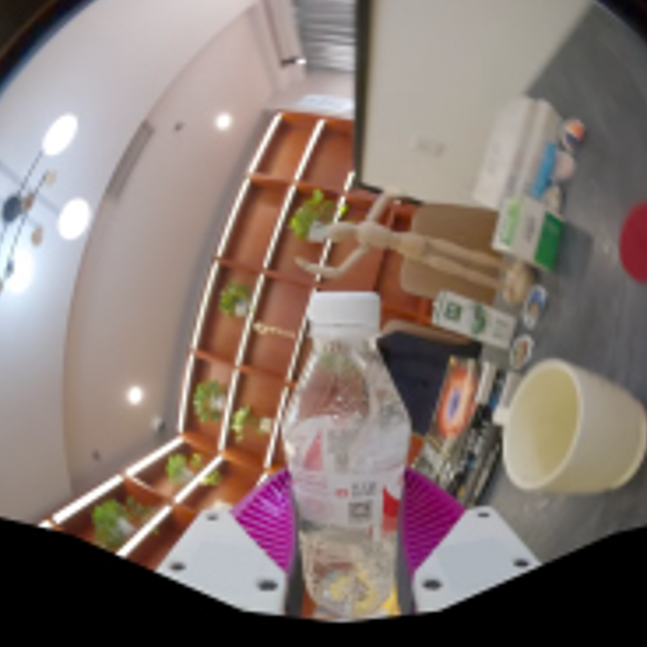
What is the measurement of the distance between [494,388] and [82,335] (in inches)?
77.03

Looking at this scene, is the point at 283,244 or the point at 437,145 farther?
the point at 283,244

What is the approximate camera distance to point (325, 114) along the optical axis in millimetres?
2322

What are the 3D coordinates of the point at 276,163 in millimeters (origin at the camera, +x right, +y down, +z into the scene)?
(-460, -1503, 2586)

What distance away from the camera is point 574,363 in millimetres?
248

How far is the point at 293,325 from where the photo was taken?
251.4 cm

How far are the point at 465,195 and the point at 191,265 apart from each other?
2.12 metres

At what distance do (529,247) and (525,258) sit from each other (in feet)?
0.05

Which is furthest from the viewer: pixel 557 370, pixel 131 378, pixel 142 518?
pixel 131 378

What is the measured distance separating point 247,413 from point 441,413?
7.384 ft

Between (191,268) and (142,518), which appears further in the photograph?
(191,268)

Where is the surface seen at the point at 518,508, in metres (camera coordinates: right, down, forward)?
(0.223, 0.210, 0.251)

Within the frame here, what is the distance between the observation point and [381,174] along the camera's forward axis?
1188 millimetres

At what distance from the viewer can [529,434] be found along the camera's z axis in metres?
0.18

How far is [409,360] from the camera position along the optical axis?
0.99 meters

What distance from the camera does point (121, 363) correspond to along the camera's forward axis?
71.26 inches

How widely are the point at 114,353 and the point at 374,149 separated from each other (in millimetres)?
1940

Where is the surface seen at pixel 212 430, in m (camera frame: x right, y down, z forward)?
(-1.024, 0.958, 2.561)

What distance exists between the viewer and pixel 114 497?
1.57 m

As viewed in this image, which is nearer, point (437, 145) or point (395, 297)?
point (437, 145)

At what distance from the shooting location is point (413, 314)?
2.31m

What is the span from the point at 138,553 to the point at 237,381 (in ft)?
5.41

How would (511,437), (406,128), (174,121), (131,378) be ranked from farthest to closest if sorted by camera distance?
(131,378) > (174,121) > (406,128) > (511,437)
